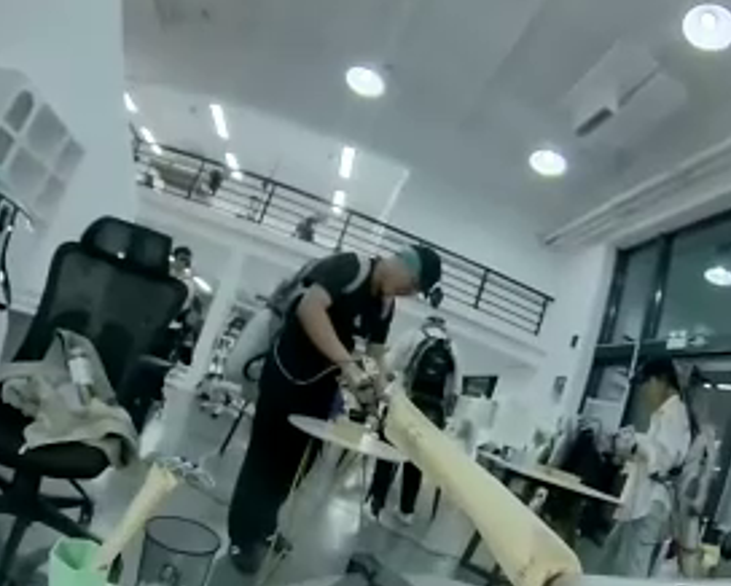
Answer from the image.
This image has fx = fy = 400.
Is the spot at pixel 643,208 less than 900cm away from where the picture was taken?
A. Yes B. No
A

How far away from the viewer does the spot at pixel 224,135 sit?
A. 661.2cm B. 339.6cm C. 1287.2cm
A

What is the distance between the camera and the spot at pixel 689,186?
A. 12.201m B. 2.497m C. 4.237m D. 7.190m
C

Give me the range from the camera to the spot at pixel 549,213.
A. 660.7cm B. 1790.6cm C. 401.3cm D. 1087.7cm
A

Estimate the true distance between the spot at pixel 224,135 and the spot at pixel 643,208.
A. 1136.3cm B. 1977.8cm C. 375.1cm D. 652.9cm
D

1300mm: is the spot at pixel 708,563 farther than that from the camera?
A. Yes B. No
A

